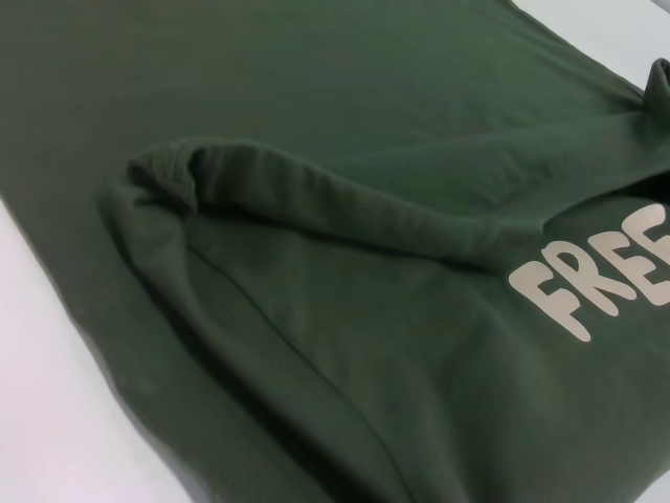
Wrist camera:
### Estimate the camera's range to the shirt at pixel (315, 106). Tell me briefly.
377 mm or so.

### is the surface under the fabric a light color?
yes, it's whitish

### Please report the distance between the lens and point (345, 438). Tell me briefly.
About 223 mm from the camera.

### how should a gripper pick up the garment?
pinch a raised fold and lift gently

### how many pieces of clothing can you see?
just one

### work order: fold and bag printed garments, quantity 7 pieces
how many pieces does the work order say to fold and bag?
it says to fold and bag 7 pieces.

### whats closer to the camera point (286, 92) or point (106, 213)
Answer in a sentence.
Pretty sure it's point (106, 213).

